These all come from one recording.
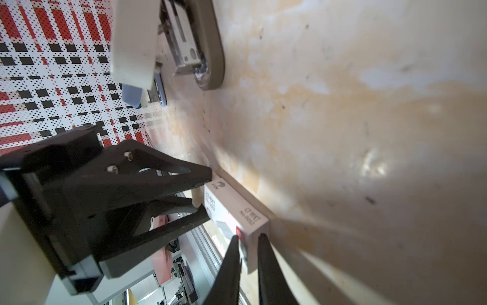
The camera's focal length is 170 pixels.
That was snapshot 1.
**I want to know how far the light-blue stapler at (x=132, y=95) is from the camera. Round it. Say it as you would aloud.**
twenty centimetres

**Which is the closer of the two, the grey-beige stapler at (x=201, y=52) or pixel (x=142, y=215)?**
the grey-beige stapler at (x=201, y=52)

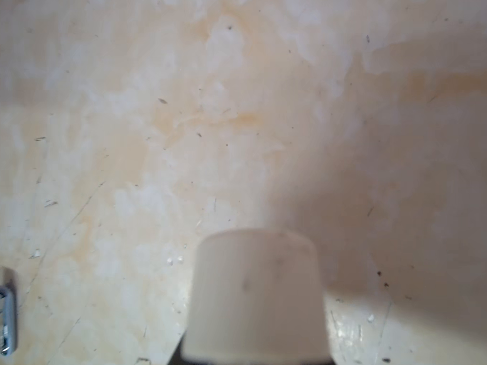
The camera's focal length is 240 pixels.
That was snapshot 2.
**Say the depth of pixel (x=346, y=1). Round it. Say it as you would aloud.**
eleven centimetres

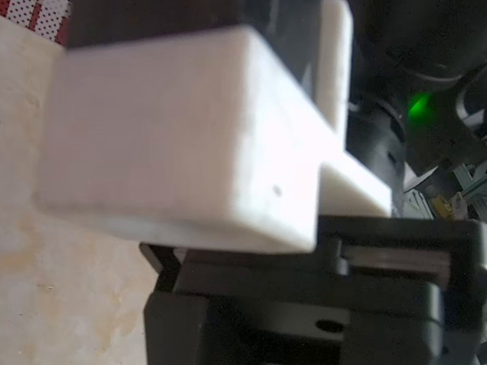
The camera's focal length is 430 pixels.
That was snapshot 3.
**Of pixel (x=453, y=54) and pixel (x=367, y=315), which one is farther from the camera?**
pixel (x=453, y=54)

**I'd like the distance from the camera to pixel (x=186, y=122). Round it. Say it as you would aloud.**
five centimetres

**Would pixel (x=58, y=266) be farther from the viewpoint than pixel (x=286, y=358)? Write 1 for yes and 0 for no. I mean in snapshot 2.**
1

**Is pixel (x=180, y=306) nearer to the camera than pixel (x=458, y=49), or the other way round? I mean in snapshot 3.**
pixel (x=180, y=306)

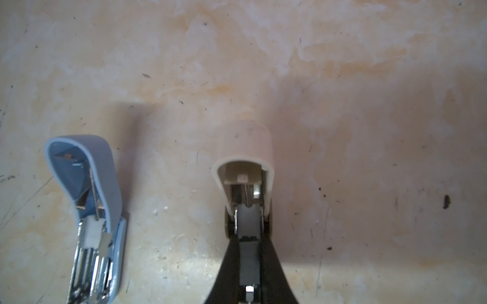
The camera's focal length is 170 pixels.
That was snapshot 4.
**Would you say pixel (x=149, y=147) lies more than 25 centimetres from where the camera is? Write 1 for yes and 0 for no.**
0

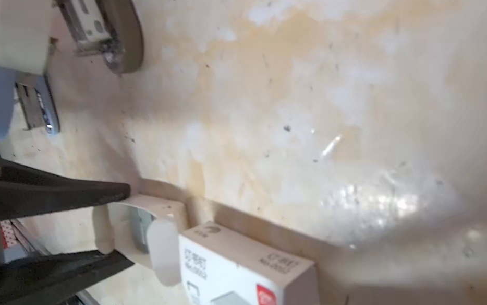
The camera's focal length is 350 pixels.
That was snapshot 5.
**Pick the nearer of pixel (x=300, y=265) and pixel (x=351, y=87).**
pixel (x=351, y=87)

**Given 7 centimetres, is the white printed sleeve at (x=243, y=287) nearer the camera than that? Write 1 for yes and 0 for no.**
0

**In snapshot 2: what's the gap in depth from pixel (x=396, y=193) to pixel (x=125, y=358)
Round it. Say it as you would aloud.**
seven centimetres

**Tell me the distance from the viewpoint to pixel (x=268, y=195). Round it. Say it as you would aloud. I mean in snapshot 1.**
nine centimetres

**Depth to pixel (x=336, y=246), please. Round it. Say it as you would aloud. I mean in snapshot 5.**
ten centimetres

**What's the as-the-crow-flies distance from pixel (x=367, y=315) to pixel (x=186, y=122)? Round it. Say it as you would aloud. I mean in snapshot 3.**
seven centimetres

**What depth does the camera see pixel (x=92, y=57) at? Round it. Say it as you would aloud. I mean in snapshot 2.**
seventeen centimetres

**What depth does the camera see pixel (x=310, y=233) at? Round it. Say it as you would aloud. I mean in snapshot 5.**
ten centimetres

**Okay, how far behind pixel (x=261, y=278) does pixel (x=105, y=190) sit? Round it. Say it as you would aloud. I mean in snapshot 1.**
three centimetres

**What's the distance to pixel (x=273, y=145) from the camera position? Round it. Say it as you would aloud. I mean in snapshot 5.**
eleven centimetres

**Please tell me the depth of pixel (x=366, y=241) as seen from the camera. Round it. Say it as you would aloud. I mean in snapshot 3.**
twelve centimetres

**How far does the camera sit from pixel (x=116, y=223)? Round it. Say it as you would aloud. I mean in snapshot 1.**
thirteen centimetres

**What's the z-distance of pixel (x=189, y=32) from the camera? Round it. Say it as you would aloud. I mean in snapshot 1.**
eight centimetres

